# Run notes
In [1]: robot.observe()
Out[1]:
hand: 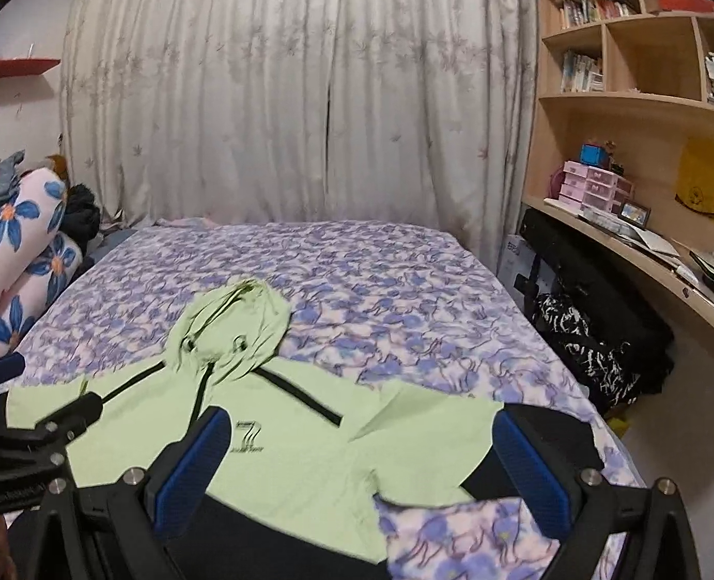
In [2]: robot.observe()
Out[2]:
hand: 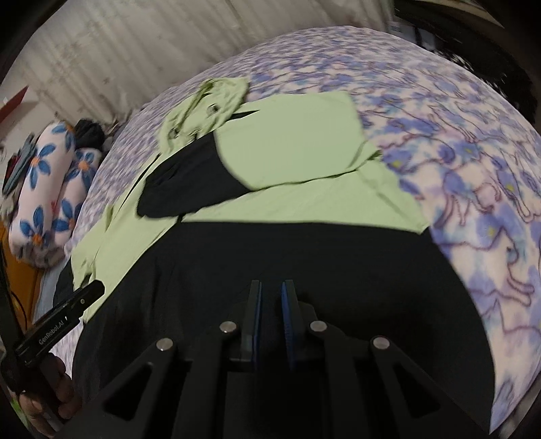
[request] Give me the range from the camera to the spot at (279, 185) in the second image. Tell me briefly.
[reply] About 234mm from the camera.
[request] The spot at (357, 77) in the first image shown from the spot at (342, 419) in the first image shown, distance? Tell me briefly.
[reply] My estimate is 1293mm.
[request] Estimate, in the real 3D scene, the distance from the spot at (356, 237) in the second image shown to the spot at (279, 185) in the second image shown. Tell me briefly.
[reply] Best guess: 112mm.
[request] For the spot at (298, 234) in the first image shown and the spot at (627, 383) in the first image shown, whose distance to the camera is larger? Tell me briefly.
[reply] The farther one is the spot at (298, 234) in the first image shown.
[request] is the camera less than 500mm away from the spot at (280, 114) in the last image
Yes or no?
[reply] Yes.
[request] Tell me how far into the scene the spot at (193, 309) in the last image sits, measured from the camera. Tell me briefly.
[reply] About 183mm.
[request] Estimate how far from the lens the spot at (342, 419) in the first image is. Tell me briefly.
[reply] That's 467mm.
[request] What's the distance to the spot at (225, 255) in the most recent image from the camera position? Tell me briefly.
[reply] Roughly 207mm from the viewpoint.
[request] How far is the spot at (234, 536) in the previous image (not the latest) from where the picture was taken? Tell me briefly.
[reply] It's 270mm away.
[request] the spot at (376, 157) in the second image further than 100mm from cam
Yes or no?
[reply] Yes.
